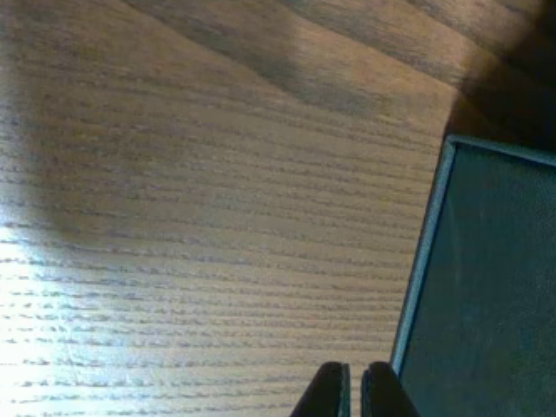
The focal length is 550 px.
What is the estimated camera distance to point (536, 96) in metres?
0.174

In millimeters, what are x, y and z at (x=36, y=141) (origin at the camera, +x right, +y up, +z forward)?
(-52, 15, 126)

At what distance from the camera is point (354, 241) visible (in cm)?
16.4

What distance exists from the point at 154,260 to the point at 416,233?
80 mm

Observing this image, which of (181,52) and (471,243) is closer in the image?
(181,52)

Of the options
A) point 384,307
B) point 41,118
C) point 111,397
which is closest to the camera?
point 41,118

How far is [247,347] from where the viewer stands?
16.1cm

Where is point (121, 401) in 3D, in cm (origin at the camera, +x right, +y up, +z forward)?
(-4.1, -5.1, 15.2)

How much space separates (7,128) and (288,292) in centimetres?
8.2

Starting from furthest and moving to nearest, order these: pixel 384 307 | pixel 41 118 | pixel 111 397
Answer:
1. pixel 384 307
2. pixel 111 397
3. pixel 41 118

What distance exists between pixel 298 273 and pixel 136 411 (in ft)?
0.187

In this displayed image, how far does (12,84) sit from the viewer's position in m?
0.121

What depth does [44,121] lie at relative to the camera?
0.125 m

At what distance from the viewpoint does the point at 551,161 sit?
137 mm

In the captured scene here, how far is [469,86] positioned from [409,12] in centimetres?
3.2

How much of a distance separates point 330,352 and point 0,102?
113 mm

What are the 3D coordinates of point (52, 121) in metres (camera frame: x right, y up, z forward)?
(-0.049, 0.019, 0.126)

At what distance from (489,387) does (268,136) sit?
9.6 centimetres

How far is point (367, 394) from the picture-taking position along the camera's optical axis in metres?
0.080

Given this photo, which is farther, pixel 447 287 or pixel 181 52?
pixel 447 287

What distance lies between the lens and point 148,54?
0.422 feet

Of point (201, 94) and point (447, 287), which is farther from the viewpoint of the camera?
point (447, 287)

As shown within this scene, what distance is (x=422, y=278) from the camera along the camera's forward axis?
0.178 metres
